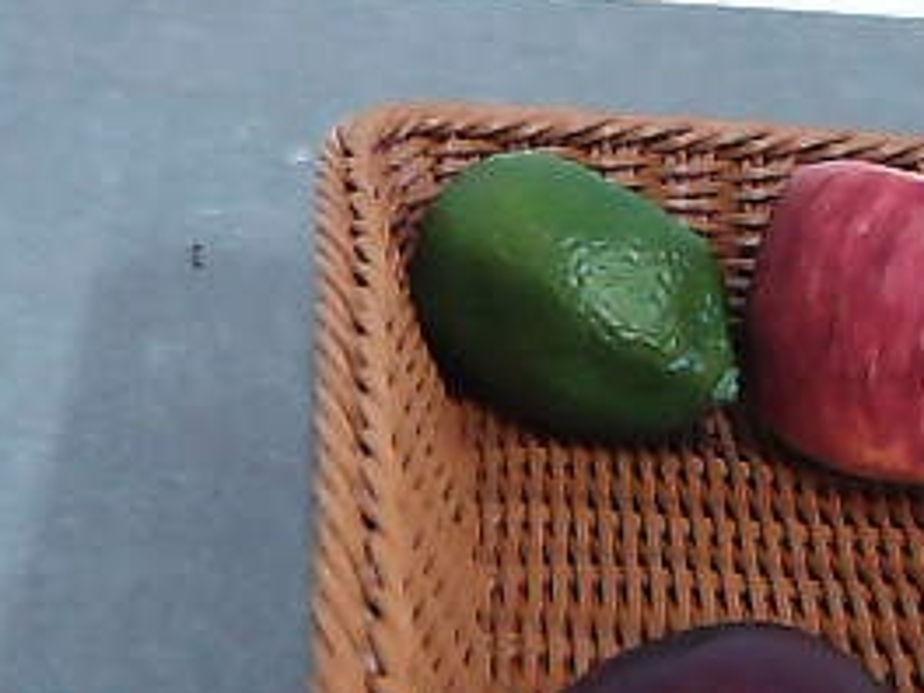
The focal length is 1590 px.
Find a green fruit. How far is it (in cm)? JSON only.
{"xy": [568, 302], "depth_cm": 34.6}
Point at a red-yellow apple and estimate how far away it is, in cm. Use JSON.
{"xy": [918, 302], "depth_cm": 32.8}
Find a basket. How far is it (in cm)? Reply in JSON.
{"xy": [488, 558], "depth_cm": 33.5}
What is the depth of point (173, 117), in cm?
55.4
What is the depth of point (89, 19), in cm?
63.5
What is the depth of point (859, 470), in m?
0.350
